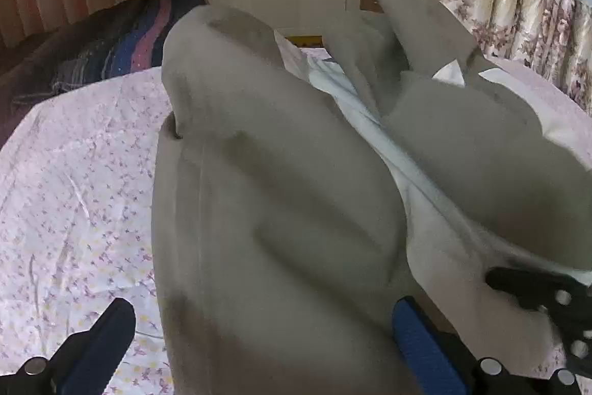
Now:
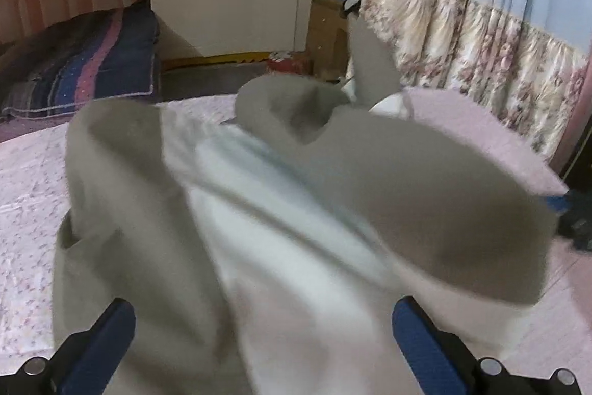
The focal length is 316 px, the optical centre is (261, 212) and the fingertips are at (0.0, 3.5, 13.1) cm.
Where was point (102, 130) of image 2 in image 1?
[226, 29]
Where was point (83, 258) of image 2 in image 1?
[208, 147]
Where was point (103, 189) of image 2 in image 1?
[218, 86]
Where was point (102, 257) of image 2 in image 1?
[232, 150]
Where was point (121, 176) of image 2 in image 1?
[253, 67]
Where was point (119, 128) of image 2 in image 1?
[241, 33]
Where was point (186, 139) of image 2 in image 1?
[298, 64]
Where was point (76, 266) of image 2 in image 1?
[198, 155]
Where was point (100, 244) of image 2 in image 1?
[223, 140]
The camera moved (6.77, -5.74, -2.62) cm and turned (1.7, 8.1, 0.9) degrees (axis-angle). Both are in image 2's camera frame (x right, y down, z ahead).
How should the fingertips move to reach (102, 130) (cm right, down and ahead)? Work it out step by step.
Match in image 1: (226, 29)
Lens distortion: too large to triangulate
Depth ≈ 22.5 cm
Right of the camera ≈ -12.8 cm
Down from the camera ≈ -6.6 cm
From the fingertips = (right, down, depth) - fingertips = (-12.8, -6.6, 22.5) - (0.0, 3.5, 13.1) = (-12.8, -10.1, 9.4) cm
If I closed now, would that point be between the fingertips? no
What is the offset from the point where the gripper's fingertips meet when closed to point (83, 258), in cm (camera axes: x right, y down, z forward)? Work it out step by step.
Match in image 1: (208, 147)
Lens distortion: large, but it has little effect on this depth
Without the rotation = (208, 147) rotated by (-1.7, -8.1, -0.9) degrees = (160, 156)
Parallax in y = 156 - 258 = -102 px
Pixels from centre = 156 - 212 = -56 px
Depth = (focal length · move down - pixels from centre · move ahead) / parallax = (316 · (-5.74) - (-56) · (-2.62)) / (-102) = (-1813.84 - 146.72) / (-102) = -1960.56 / (-102) = 19.2 cm
Right of the camera ≈ -12.3 cm
Down from the camera ≈ 3.2 cm
From the fingertips = (right, down, depth) - fingertips = (-12.3, 3.2, 19.2) - (0.0, 3.5, 13.1) = (-12.3, -0.3, 6.1) cm
If I closed now, would that point be between the fingertips? no
